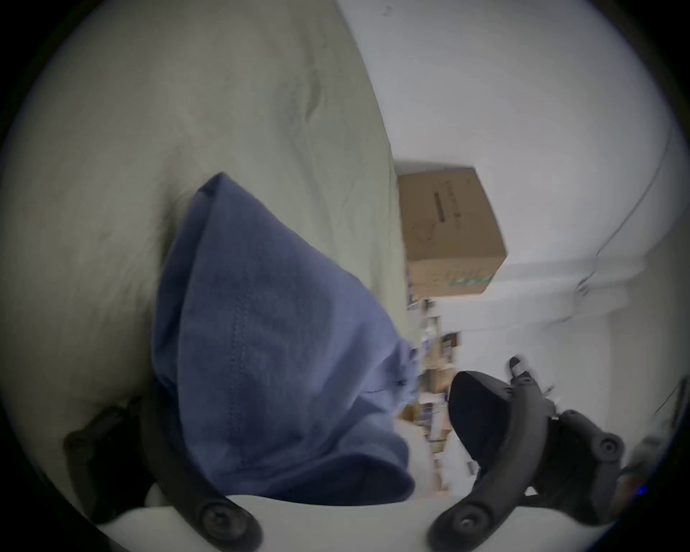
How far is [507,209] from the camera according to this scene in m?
1.186

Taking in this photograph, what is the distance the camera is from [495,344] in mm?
2561

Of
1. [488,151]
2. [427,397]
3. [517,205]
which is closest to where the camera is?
[488,151]

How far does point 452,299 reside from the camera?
2994mm

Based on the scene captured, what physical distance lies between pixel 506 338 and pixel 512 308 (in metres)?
0.498

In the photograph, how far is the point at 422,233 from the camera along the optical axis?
0.896m

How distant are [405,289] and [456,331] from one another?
2624 mm

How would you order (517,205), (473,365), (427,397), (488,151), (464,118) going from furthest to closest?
(473,365)
(427,397)
(517,205)
(488,151)
(464,118)

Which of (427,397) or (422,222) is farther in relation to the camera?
(427,397)

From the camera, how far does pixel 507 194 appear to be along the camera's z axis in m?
1.051

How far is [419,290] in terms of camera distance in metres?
1.168

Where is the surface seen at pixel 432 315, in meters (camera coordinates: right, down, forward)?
(1.378, 0.616, 3.022)

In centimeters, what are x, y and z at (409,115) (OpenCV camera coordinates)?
(30.7, -77.7, 75.2)

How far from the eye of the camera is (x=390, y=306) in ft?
1.582

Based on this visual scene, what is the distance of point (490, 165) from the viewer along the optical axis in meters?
0.900

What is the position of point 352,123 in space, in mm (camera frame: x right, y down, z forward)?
(12, -254, 276)

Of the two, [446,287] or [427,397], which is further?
[427,397]

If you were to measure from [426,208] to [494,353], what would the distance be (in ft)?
9.611

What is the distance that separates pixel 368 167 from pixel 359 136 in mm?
63

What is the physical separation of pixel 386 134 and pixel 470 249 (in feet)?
2.263

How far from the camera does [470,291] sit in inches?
43.99

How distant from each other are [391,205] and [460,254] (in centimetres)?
39.8

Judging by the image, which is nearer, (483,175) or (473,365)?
(483,175)
